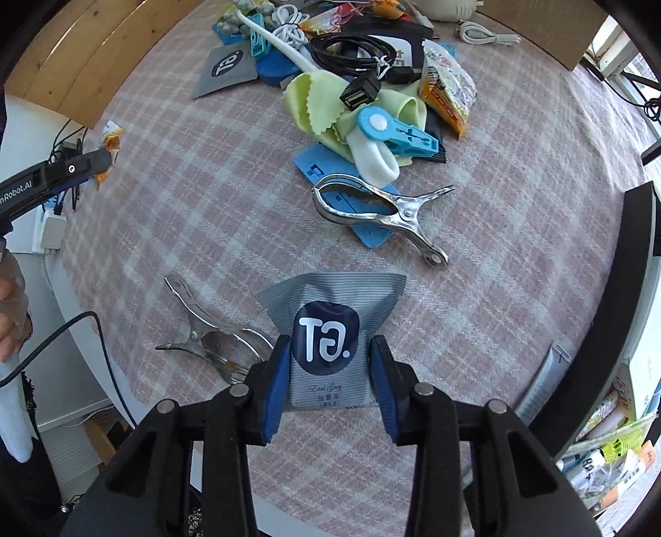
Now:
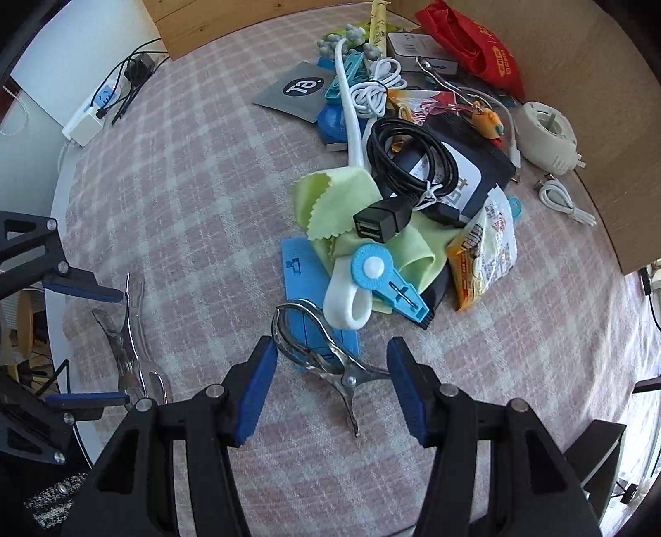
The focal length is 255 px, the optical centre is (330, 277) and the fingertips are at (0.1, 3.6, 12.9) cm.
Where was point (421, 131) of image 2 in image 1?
[346, 34]
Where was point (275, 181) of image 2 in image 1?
[255, 132]
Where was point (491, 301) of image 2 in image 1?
[479, 123]
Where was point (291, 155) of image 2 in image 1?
[255, 109]
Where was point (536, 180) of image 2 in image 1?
[452, 30]
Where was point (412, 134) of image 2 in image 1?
[340, 39]
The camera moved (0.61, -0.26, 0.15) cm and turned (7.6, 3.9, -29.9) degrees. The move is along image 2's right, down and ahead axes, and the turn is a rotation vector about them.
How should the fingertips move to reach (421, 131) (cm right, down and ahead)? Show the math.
In image 1: (346, 34)
Lens distortion: too large to triangulate
Depth by eye ≈ 14.2 cm
Right of the camera ≈ 6.0 cm
Down from the camera ≈ -9.7 cm
From the fingertips = (right, down, depth) − fingertips = (6.0, -9.7, 14.2) − (0.1, 3.6, 12.9) = (5.9, -13.3, 1.3) cm
Between the fingers? no
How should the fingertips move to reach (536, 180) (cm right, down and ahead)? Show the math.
In image 1: (452, 30)
Lens distortion: too large to triangulate
Depth by eye ≈ 15.3 cm
Right of the camera ≈ 17.7 cm
Down from the camera ≈ -8.3 cm
From the fingertips = (right, down, depth) − fingertips = (17.7, -8.3, 15.3) − (0.1, 3.6, 12.9) = (17.6, -11.9, 2.4) cm
Between the fingers? no
